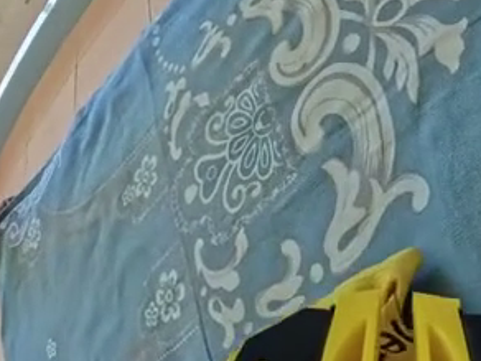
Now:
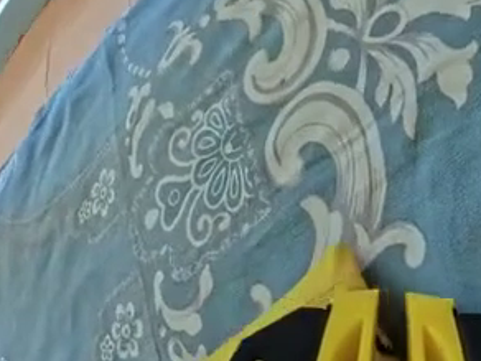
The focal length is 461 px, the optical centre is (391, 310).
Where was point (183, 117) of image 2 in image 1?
[217, 104]
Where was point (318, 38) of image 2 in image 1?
[333, 27]
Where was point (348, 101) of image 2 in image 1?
[360, 77]
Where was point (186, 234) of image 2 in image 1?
[223, 204]
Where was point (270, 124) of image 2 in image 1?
[295, 102]
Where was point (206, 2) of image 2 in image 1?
[232, 3]
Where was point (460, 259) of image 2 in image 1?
[458, 198]
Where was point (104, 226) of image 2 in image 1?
[147, 206]
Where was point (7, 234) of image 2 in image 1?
[53, 225]
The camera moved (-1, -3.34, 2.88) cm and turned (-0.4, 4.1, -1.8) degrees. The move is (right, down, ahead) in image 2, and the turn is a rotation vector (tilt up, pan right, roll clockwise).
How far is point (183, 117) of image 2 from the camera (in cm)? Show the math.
In image 1: (217, 104)
Lens distortion: too large to triangulate
Depth by eye ≈ 27.7 cm
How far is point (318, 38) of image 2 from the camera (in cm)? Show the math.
In image 1: (333, 27)
Lens distortion: too large to triangulate
Depth by eye ≈ 23.3 cm
